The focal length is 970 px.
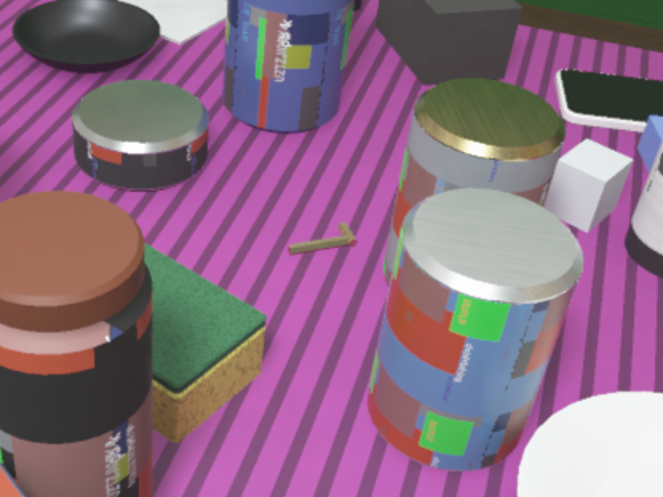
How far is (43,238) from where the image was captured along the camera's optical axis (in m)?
0.310

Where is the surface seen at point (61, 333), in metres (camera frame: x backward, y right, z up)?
(-0.299, -0.085, -0.027)

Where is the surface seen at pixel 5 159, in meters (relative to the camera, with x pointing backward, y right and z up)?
(-0.599, -0.206, 0.057)

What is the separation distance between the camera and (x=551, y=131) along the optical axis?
1.566 feet

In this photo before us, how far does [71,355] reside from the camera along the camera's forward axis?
0.300 m

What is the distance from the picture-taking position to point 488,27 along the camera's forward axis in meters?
0.719

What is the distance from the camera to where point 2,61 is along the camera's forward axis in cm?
69.5

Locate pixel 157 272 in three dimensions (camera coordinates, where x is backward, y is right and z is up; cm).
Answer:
(-47.1, -8.5, -1.2)

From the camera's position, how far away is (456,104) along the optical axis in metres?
0.488

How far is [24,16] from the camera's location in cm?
70.8

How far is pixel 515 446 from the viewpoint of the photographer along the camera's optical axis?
455mm

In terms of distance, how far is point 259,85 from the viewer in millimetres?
632
